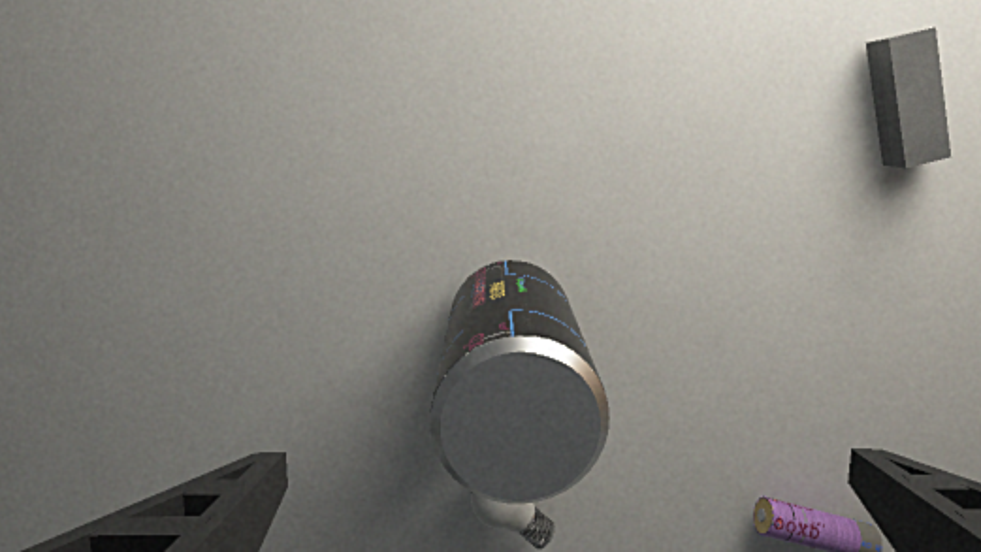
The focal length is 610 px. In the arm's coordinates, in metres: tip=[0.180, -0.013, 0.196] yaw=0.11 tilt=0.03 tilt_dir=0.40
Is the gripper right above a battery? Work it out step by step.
Battery: pixel (814, 528)
Spot straight below the gripper: (514, 217)
Error right in the picture ~ 0.172 m
Error up in the picture ~ -0.178 m
Picture right, in the arm's axes = (cos(yaw), sin(yaw)) = (cos(0.11), sin(0.11)) = (0.994, 0.110)
Picture up, in the arm's axes = (-sin(yaw), cos(yaw)) = (-0.110, 0.994)
Move = error right * picture right + error up * picture up = 0.172 * (0.994, 0.110) + (-0.178) * (-0.110, 0.994) = (0.191, -0.158) m
Target = tip + move = (0.180, -0.013) + (0.191, -0.158) = (0.371, -0.171) m
Distance to move = sqrt(0.191**2 + (-0.158)**2) = 0.248 m
Lined up (within 0.02 m)? 0.248 >= 0.02, so no
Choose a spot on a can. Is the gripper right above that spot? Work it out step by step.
Can: pixel (516, 389)
Spot straight below the gripper: (514, 217)
Error right in the picture ~ -0.005 m
Error up in the picture ~ -0.041 m
Picture right, in the arm's axes = (cos(yaw), sin(yaw)) = (cos(0.11), sin(0.11)) = (0.994, 0.110)
Picture up, in the arm's axes = (-sin(yaw), cos(yaw)) = (-0.110, 0.994)
Move = error right * picture right + error up * picture up = -0.005 * (0.994, 0.110) + (-0.041) * (-0.110, 0.994) = (0.000, -0.041) m
Target = tip + move = (0.180, -0.013) + (0.000, -0.041) = (0.180, -0.054) m
Distance to move = sqrt(0.000**2 + (-0.041)**2) = 0.041 m
Lined up (within 0.02 m)? 0.041 >= 0.02, so no
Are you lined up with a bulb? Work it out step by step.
Bulb: pixel (514, 519)
Spot straight below the gripper: (514, 217)
Error right in the picture ~ -0.001 m
Error up in the picture ~ -0.160 m
Picture right, in the arm's axes = (cos(yaw), sin(yaw)) = (cos(0.11), sin(0.11)) = (0.994, 0.110)
Picture up, in the arm's axes = (-sin(yaw), cos(yaw)) = (-0.110, 0.994)
Move = error right * picture right + error up * picture up = -0.001 * (0.994, 0.110) + (-0.160) * (-0.110, 0.994) = (0.017, -0.159) m
Target = tip + move = (0.180, -0.013) + (0.017, -0.159) = (0.197, -0.172) m
Distance to move = sqrt(0.017**2 + (-0.159)**2) = 0.160 m
Lined up (within 0.02 m)? 0.160 >= 0.02, so no
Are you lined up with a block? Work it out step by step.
Block: pixel (908, 98)
Spot straight below the gripper: (514, 217)
Error right in the picture ~ 0.200 m
Error up in the picture ~ 0.064 m
Picture right, in the arm's axes = (cos(yaw), sin(yaw)) = (cos(0.11), sin(0.11)) = (0.994, 0.110)
Picture up, in the arm's axes = (-sin(yaw), cos(yaw)) = (-0.110, 0.994)
Move = error right * picture right + error up * picture up = 0.200 * (0.994, 0.110) + 0.064 * (-0.110, 0.994) = (0.192, 0.086) m
Target = tip + move = (0.180, -0.013) + (0.192, 0.086) = (0.372, 0.073) m
Distance to move = sqrt(0.192**2 + 0.086**2) = 0.210 m
Lined up (within 0.02 m)? 0.210 >= 0.02, so no
